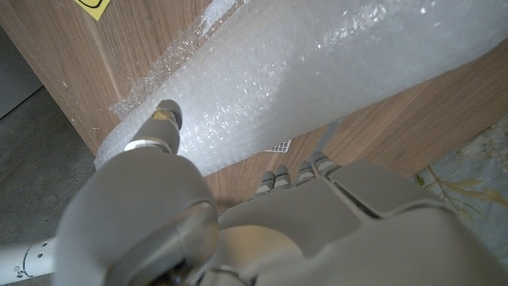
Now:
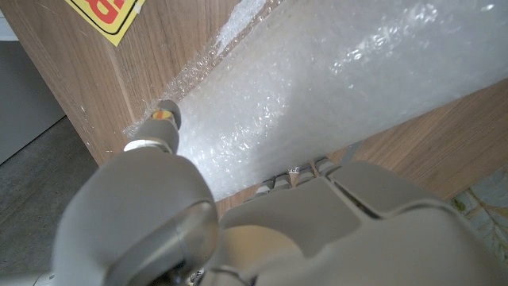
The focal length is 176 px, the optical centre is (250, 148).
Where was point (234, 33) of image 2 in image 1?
[219, 14]
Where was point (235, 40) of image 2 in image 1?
[220, 20]
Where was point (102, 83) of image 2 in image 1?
[85, 58]
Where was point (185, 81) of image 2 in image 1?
[171, 60]
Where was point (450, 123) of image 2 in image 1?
[415, 108]
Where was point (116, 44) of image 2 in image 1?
[97, 19]
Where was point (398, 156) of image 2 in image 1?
[371, 137]
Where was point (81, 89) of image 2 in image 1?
[62, 64]
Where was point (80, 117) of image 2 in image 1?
[63, 93]
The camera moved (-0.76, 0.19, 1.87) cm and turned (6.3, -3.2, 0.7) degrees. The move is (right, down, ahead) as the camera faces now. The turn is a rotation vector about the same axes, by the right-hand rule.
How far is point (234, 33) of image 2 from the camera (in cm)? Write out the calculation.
In image 1: (219, 14)
Lens distortion: small, but non-square pixels can throw off triangulation
Depth ~ 20.3 cm
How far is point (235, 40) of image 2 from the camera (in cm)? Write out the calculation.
In image 1: (220, 20)
Lens distortion: small, but non-square pixels can throw off triangulation
Depth ~ 20.7 cm
